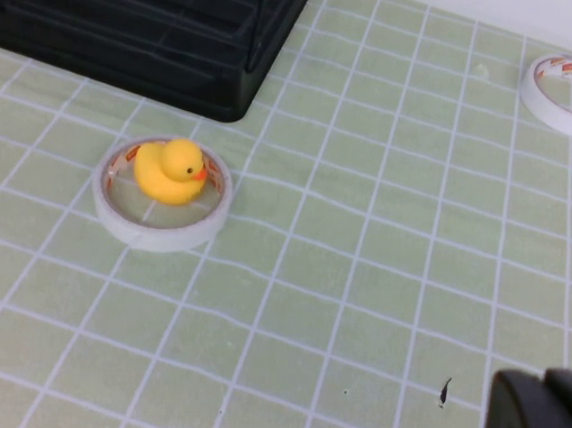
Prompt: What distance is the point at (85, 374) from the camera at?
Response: I'd estimate 37.7 cm.

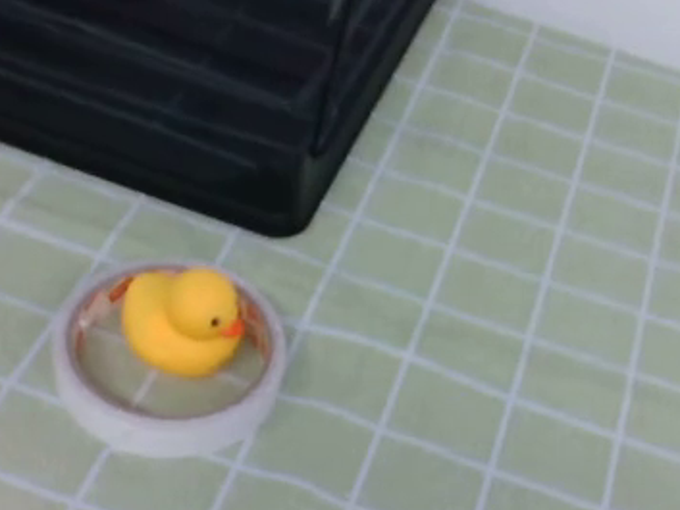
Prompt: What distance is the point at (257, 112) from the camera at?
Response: I'd estimate 55.2 cm.

